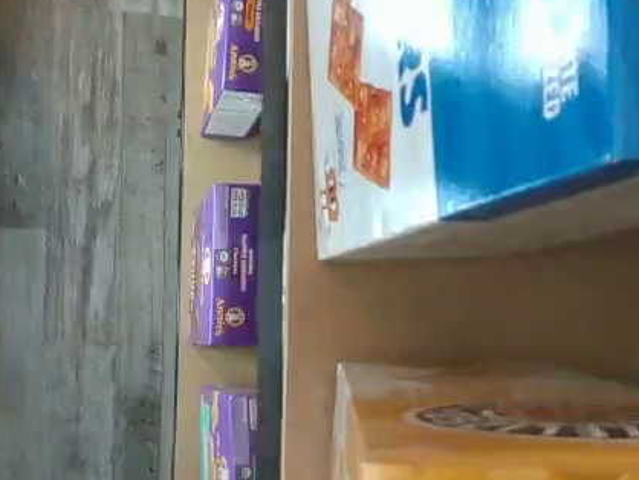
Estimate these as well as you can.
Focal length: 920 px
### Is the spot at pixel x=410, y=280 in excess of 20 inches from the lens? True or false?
False

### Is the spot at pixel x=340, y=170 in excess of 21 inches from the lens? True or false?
False

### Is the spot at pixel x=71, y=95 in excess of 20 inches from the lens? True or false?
True

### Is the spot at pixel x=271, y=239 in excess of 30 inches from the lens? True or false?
False

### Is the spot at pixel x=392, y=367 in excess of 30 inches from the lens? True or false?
False

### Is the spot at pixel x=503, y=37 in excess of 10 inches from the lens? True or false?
False

